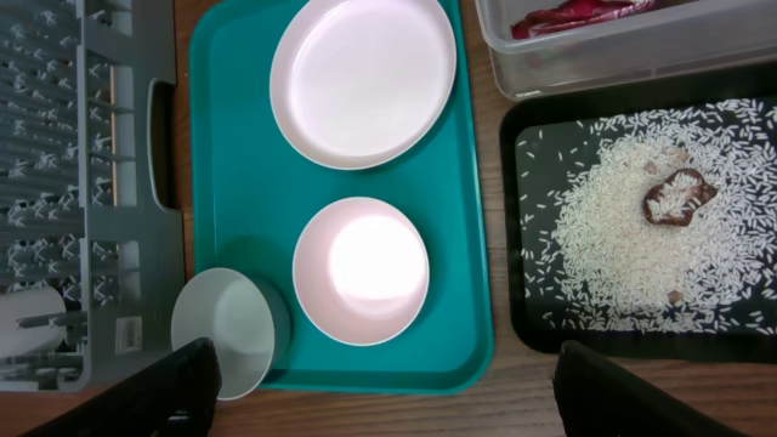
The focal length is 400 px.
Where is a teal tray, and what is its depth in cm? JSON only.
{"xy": [262, 188], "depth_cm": 41.4}
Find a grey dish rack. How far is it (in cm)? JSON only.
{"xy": [90, 231], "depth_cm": 35.7}
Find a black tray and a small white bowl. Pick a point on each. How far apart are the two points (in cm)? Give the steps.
Black tray: at (741, 83), depth ≈ 27.6 cm
Small white bowl: at (359, 253), depth ≈ 35.7 cm
Offset across the image ≈ 30.2 cm
Depth offset = 35.7 − 27.6 = 8.1 cm
Straight-line distance = √(offset across the image² + depth offset²) = √(30.2² + 8.1²) = 31.3 cm
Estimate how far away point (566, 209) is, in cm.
31.4
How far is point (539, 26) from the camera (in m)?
0.301
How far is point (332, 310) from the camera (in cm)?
34.8
